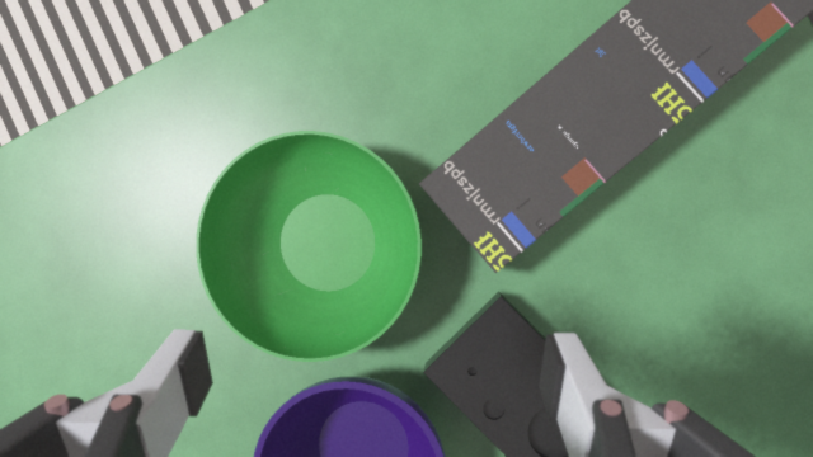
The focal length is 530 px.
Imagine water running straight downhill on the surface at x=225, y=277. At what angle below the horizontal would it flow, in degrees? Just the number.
66
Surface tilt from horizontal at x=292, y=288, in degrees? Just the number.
36
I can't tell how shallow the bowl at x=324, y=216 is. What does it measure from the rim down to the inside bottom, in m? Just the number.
0.05
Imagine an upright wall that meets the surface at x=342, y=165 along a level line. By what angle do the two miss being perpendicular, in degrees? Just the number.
48
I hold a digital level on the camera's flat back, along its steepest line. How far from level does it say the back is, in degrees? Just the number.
6
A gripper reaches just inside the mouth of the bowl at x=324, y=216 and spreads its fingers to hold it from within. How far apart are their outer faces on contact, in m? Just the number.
0.13
